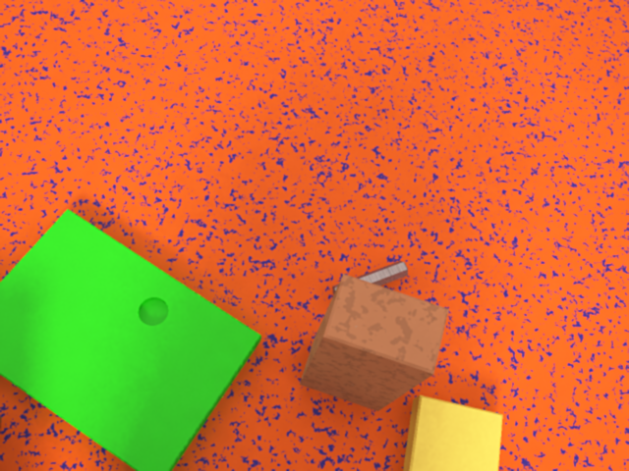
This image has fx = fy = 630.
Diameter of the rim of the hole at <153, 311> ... 1.2 centimetres
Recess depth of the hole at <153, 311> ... 0.4 centimetres
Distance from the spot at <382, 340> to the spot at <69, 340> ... 13.2 centimetres
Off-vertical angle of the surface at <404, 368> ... 1 degree
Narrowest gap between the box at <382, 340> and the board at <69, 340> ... 2.1 centimetres
